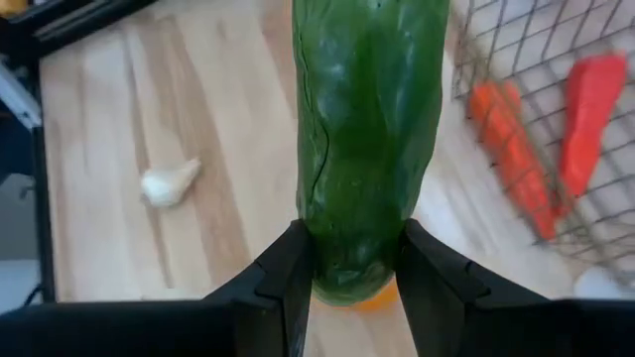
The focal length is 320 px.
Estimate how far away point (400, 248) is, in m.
0.09
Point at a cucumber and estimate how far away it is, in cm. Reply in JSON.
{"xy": [367, 139], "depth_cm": 7.9}
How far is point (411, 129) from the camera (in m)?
0.08
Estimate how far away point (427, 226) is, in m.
0.30
